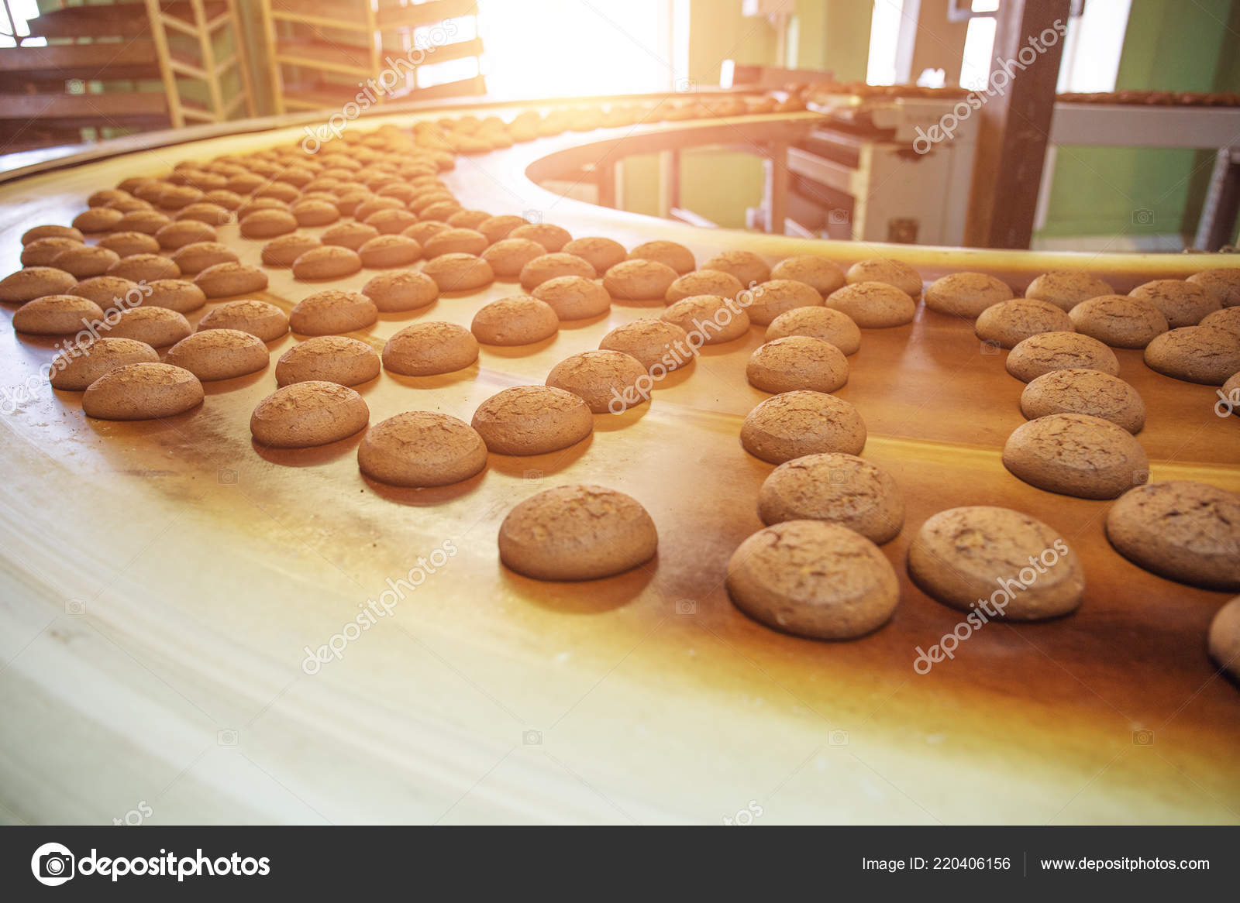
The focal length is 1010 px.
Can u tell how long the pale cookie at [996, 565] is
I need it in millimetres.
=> I'd put the pale cookie at [996, 565] at 66 mm.
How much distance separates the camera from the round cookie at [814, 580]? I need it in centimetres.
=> Close to 36.1 cm.
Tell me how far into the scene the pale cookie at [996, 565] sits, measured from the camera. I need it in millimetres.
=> Looks like 369 mm.
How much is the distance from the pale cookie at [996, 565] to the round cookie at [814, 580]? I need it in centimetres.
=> Roughly 6.8 cm.
